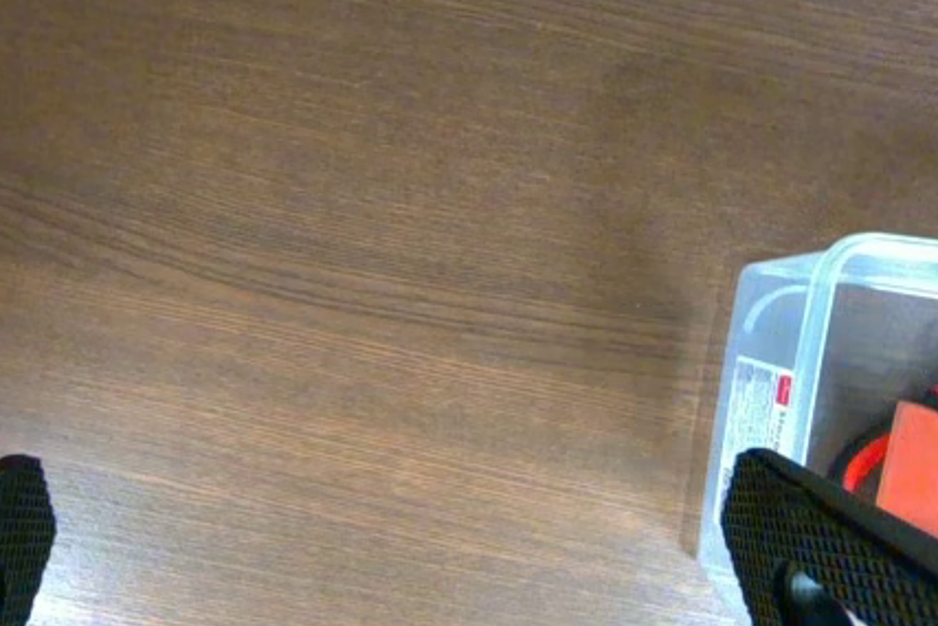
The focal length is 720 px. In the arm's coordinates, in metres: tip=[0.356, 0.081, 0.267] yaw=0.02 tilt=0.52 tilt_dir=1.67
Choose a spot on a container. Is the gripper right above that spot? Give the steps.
Container: pixel (862, 315)
Spot straight below the gripper: (412, 337)
Error right in the image ≈ 0.231 m
Error up in the image ≈ 0.014 m
Image right, in the arm's axes = (cos(yaw), sin(yaw)) = (cos(0.02), sin(0.02)) = (1.000, 0.020)
Image up, in the arm's axes = (-sin(yaw), cos(yaw)) = (-0.020, 1.000)
Move = error right * image right + error up * image up = 0.231 * (1.000, 0.020) + 0.014 * (-0.020, 1.000) = (0.231, 0.019) m
Goal = tip + move = (0.356, 0.081) + (0.231, 0.019) = (0.587, 0.100) m
Length of the move = sqrt(0.231^2 + 0.019^2) = 0.232 m
Lined up (within 0.02 m)? 0.232 >= 0.02, so no
